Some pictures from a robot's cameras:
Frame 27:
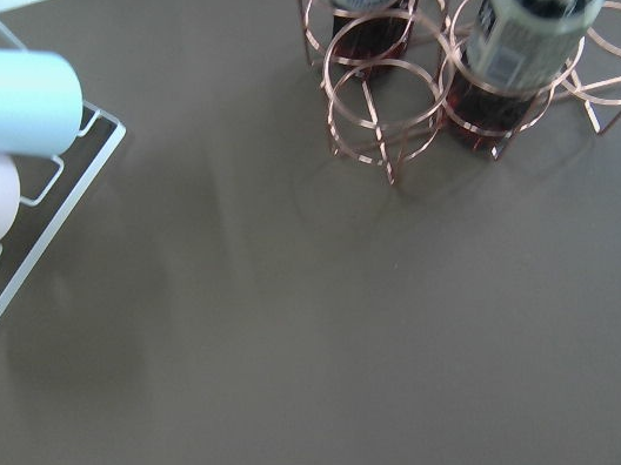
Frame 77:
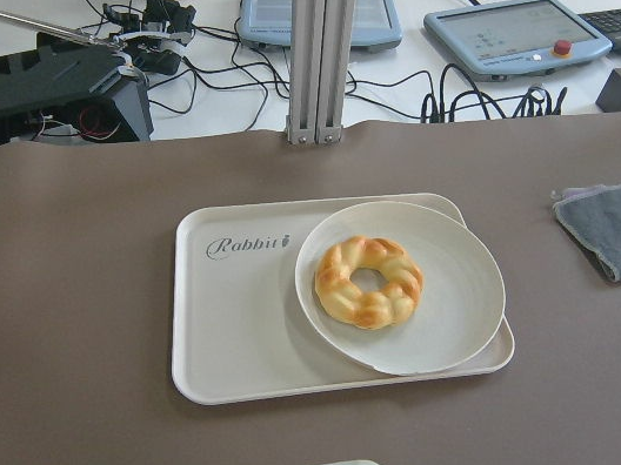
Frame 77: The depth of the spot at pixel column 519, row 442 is 446 mm.
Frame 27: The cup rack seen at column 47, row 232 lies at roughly 459 mm from the camera.
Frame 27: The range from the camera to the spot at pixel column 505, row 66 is 346 mm.
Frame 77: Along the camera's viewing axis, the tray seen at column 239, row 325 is 505 mm out.
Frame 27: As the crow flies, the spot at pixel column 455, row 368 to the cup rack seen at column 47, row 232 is 347 mm.
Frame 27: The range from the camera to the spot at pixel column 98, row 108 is 480 mm.
